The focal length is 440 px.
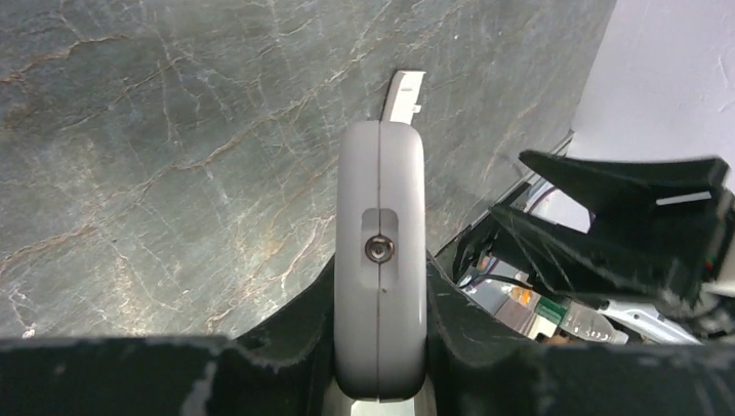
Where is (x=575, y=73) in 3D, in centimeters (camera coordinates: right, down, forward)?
(28.6, -18.5, 58.9)

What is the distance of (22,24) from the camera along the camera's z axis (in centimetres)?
11.5

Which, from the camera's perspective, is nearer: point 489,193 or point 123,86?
point 123,86

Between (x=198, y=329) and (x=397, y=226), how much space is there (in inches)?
6.80

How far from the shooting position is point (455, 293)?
0.101 m

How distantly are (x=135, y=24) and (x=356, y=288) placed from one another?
113 millimetres

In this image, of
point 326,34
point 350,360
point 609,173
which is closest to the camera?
point 350,360

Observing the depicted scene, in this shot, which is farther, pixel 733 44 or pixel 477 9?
pixel 733 44

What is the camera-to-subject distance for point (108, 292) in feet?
0.562

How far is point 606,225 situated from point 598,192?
0.082 ft

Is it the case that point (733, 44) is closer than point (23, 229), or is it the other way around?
point (23, 229)

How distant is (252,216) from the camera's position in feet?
0.703

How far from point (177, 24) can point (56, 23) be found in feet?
0.112

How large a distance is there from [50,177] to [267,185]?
8.9 cm

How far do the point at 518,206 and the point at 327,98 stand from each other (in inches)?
17.75

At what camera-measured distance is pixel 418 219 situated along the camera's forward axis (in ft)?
0.273

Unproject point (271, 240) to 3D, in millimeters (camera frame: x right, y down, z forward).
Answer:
(-50, 17, 234)

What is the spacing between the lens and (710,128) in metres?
0.623

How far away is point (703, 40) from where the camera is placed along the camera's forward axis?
0.586 metres

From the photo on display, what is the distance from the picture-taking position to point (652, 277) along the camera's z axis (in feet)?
0.785

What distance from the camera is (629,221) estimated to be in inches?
11.32

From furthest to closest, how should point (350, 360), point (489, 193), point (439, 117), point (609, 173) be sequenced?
1. point (489, 193)
2. point (439, 117)
3. point (609, 173)
4. point (350, 360)

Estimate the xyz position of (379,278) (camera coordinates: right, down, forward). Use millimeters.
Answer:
(2, 13, 80)
